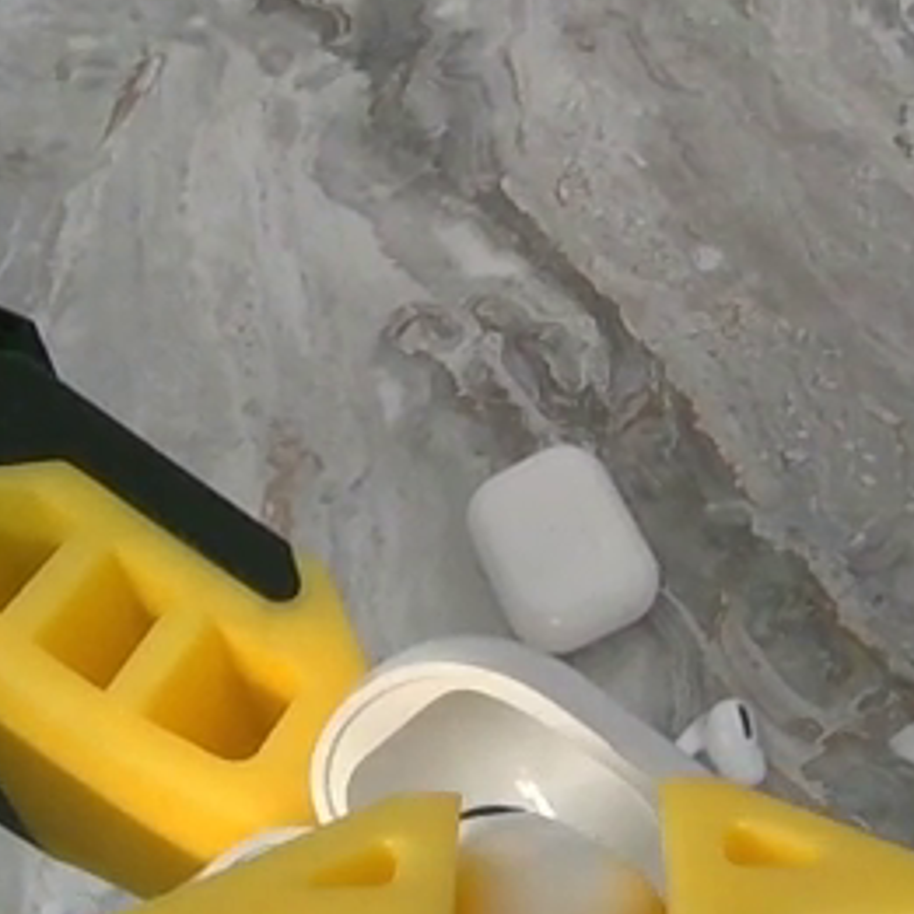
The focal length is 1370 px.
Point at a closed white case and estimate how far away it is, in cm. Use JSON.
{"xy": [562, 541], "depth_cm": 38.6}
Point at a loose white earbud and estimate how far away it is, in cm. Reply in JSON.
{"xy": [726, 733], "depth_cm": 35.1}
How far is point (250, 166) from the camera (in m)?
0.53
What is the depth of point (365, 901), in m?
0.07
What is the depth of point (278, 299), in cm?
48.8
